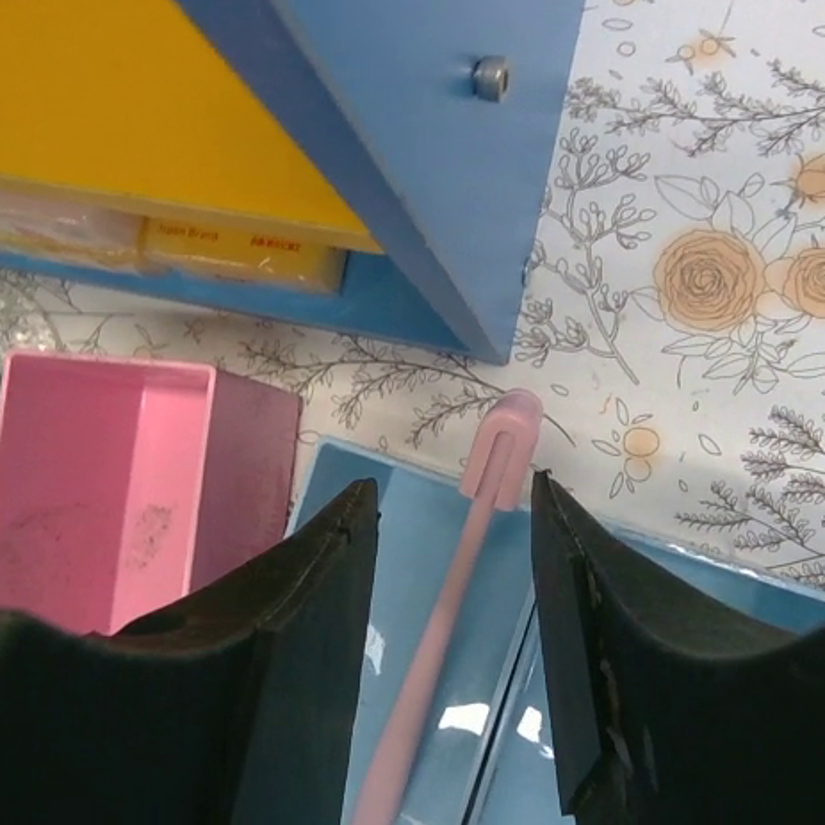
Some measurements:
**Question:** Would the hand remain short of the toothbrush following a 0.4 in forward move along its axis? (yes/no)
**Answer:** yes

**Question:** Would the hand remain short of the pink bin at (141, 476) following a 2 in forward move along its axis? (yes/no)
**Answer:** yes

**Question:** The pink bin sits on which side of the fingers, left or right? Tell me briefly.
**Answer:** Pretty sure it's left.

**Question:** Could you work out how far sideways the hand must move to line up with the toothbrush? Tell me briefly.
**Answer:** Approximately 0.5 in right.

